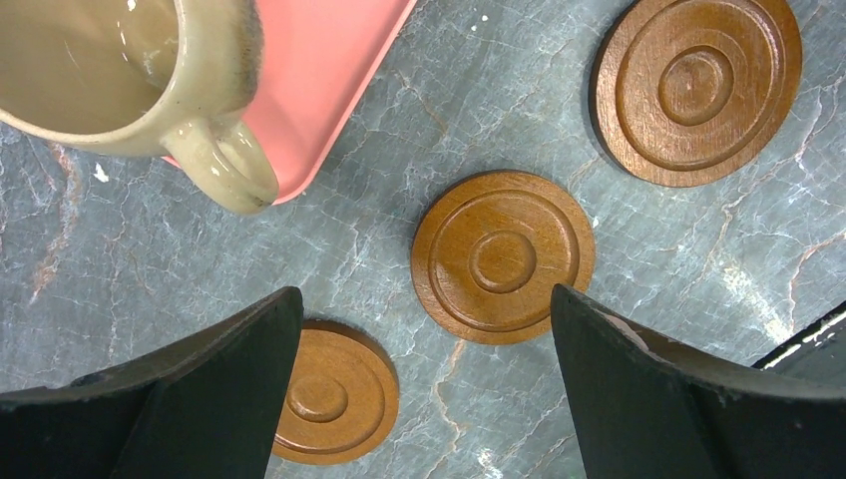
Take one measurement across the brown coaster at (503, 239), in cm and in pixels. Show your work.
Actual span ~ 10.7 cm
Edges: (440, 323), (561, 189)
Span in pixels = sqrt((561 - 440)**2 + (323 - 189)**2) = 181 px
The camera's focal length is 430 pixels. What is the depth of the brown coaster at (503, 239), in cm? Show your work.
Depth = focal length * actual span / span in pixels = 430 * 10.7 / 181 = 25.4 cm
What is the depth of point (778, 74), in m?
0.227
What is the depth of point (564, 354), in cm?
13.3
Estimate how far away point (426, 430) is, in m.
0.306
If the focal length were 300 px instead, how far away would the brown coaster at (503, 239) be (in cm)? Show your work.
Depth = focal length * actual span / span in pixels = 300 * 10.7 / 181 = 17.7 cm
